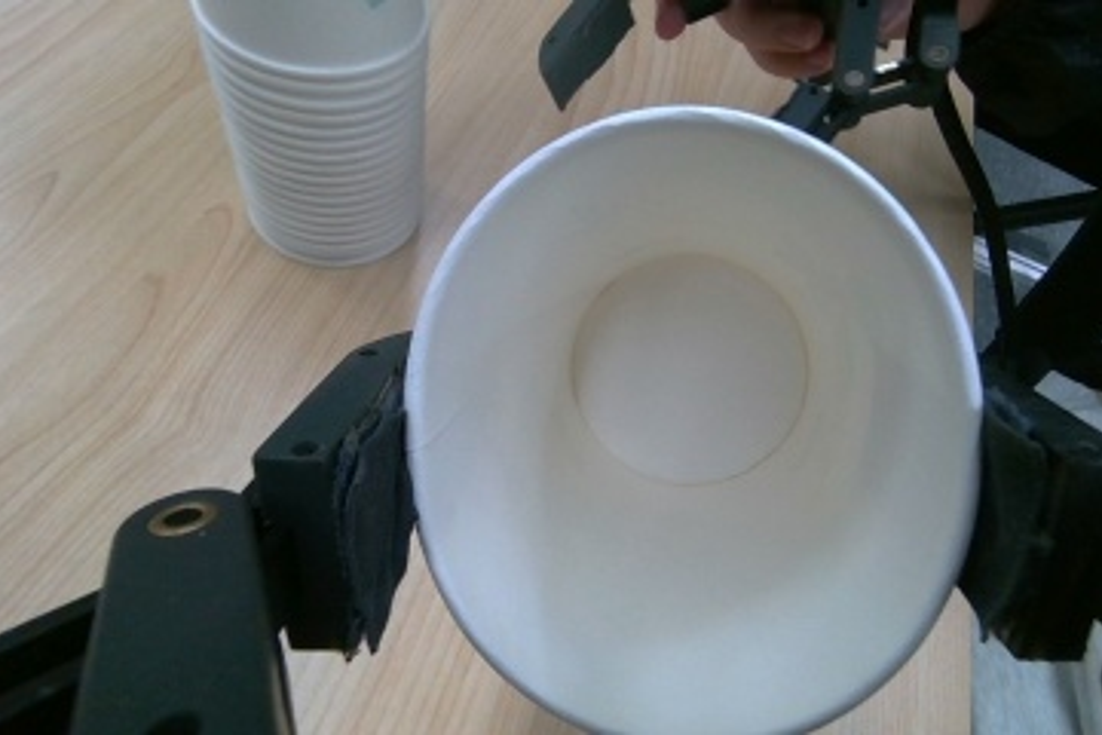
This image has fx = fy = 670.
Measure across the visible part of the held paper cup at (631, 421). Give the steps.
Physical span ~ 7.1 cm
Opposite edges: (411, 421), (978, 421)
Span in the image = 978 - 411 = 567 px
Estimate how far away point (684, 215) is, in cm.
10.6
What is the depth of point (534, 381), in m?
0.117
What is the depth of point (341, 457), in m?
0.071
